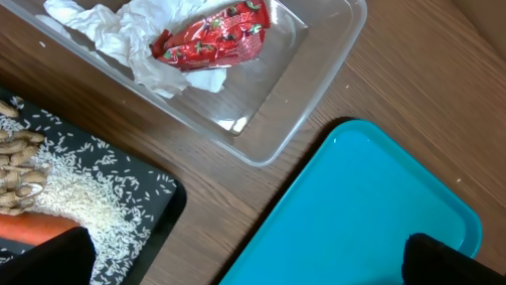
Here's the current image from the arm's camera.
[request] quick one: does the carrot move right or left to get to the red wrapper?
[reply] right
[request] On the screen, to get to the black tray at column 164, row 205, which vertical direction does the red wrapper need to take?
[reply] down
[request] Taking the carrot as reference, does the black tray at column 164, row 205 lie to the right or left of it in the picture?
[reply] right
